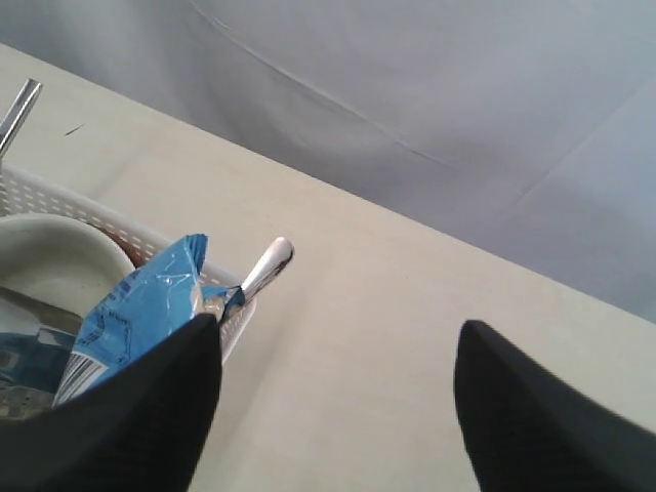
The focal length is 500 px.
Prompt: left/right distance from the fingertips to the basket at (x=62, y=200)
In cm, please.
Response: About 17.2 cm left.

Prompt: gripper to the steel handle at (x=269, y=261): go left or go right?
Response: Left, judging by the image.

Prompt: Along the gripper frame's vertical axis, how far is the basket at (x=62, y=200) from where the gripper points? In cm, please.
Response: It's 2.7 cm down in the gripper's frame.

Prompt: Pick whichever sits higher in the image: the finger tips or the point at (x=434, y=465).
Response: The finger tips are higher in the image.

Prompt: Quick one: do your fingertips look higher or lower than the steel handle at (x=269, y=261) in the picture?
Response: The fingertips are lower in the picture.

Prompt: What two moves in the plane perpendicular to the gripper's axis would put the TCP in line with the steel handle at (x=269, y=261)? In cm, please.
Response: Move 3.6 cm left and 5.8 cm down.

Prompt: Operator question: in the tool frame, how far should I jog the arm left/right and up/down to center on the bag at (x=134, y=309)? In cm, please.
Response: It's 8.5 cm left and 3.9 cm down in the gripper's frame.

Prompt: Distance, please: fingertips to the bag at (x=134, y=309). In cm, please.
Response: approx 13.5 cm

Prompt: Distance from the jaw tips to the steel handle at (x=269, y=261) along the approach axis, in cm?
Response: That'd be 18.8 cm.

